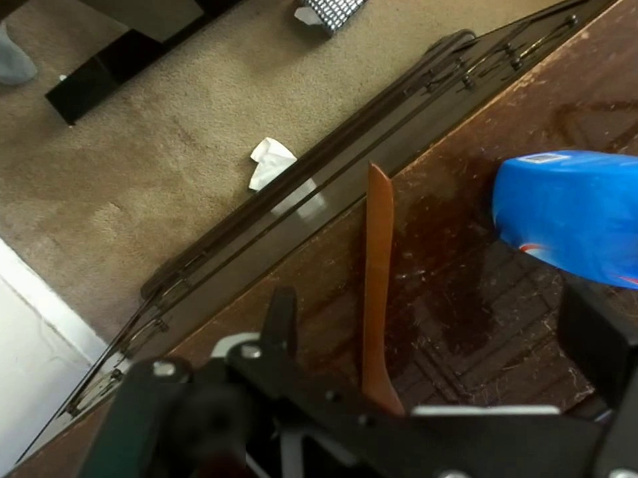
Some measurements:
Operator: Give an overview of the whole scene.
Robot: The camera looks down past black gripper parts at a worn, dark brown surface holding a slender reddish-brown object and a blue container. Beyond its edge is a glossy dark panel with metal fittings. Below that, a crumpled white piece of material lies on a beige-brown carpet, with a pale floor area at the left.
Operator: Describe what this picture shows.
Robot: A slim reddish-brown object and a blue plastic container rest on a scratched dark brown surface above a carpeted floor, with black gripper parts in the foreground.
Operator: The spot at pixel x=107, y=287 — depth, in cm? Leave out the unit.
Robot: 127.2
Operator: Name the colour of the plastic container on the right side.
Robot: The plastic container is blue.
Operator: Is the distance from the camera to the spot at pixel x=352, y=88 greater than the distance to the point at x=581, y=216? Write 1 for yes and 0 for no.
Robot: 1
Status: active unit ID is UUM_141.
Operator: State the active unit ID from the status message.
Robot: UUM_141
